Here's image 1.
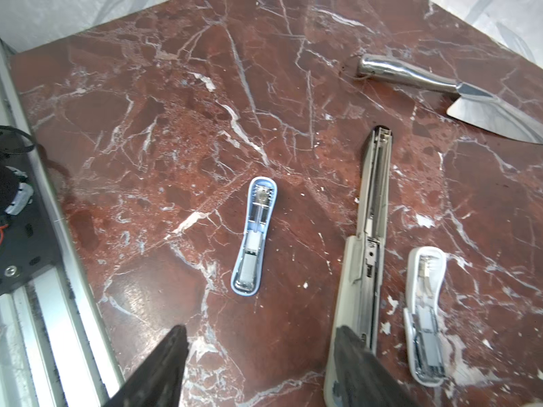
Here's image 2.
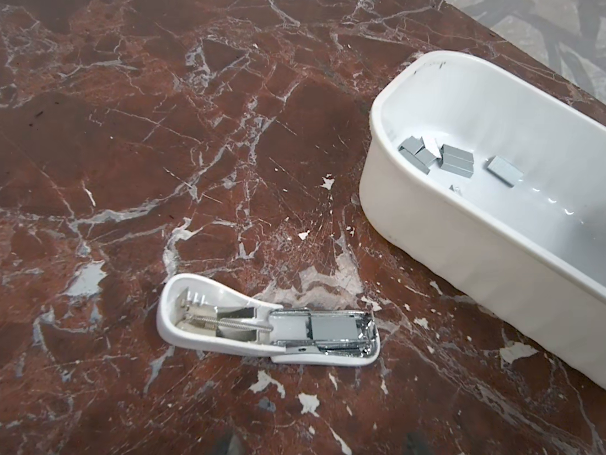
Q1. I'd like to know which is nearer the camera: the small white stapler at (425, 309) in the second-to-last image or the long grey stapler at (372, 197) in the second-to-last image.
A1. The small white stapler.

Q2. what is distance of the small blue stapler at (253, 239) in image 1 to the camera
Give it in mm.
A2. Approx. 237 mm.

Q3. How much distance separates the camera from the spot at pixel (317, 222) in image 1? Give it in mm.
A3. Approx. 266 mm.

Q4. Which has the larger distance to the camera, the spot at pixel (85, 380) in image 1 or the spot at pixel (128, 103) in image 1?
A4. The spot at pixel (128, 103) in image 1.

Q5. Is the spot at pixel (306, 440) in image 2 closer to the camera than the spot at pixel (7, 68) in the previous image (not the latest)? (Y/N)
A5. Y.

